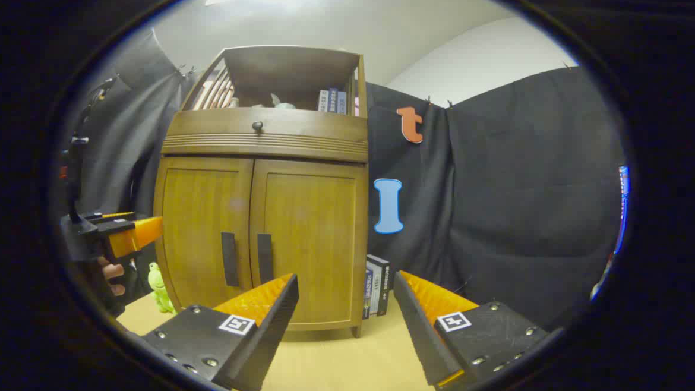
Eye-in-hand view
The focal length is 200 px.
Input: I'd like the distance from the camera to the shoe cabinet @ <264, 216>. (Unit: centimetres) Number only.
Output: 38.3
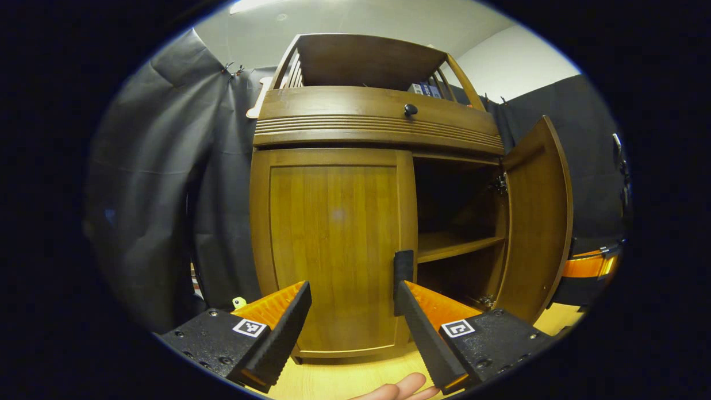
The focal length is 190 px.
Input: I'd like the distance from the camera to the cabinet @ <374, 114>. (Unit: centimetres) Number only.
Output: 28.5
